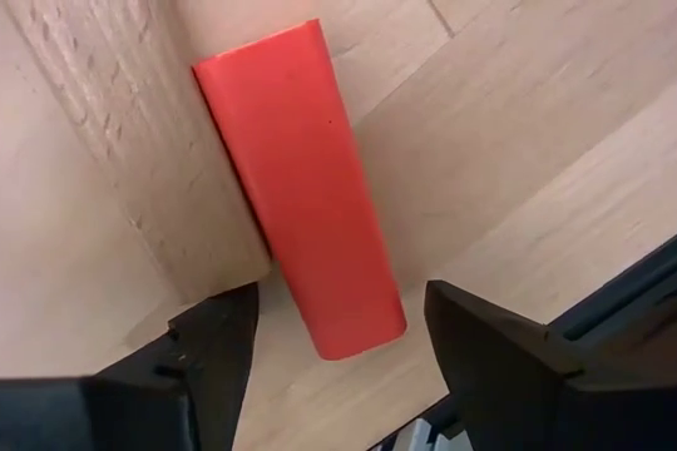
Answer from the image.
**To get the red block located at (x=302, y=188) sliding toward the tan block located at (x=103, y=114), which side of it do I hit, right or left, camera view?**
right

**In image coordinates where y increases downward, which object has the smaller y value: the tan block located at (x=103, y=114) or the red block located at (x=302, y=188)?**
the tan block

